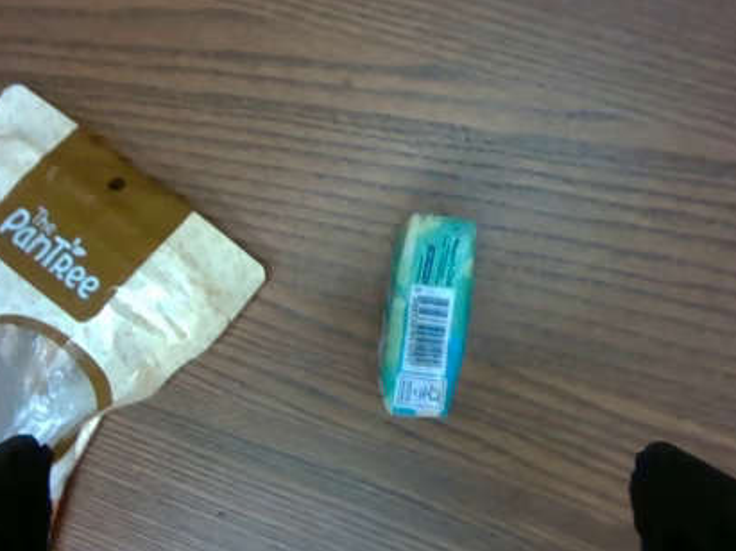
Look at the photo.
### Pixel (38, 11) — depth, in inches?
10.8 inches

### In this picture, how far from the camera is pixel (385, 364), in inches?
8.5 inches

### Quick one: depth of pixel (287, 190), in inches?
10.6 inches

